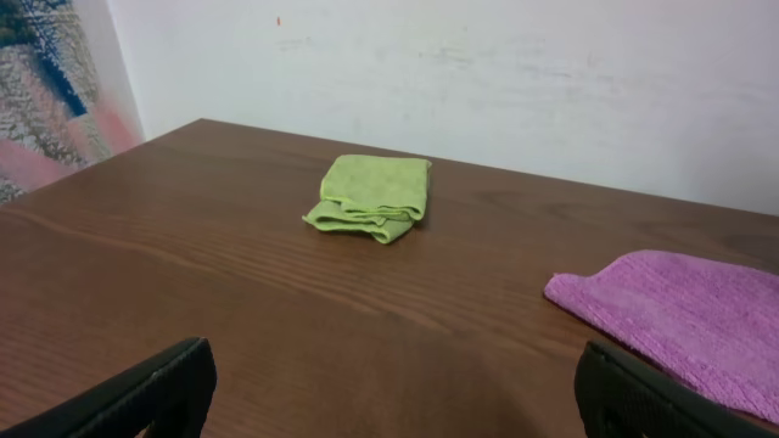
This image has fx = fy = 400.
(1) Horizontally speaking, is the green cloth at x=374, y=186 right of the tool tip?
Solution: No.
(2) Horizontally speaking, is the purple cloth at x=688, y=308 right of the tool tip?
Solution: Yes.
(3) Along the approach direction, how far must the gripper still advance to reach the purple cloth at x=688, y=308?
Solution: About 21.8 centimetres.
(4) What's the distance from my viewpoint to the green cloth at x=374, y=186?
Solution: It's roughly 45.1 centimetres from the lens.
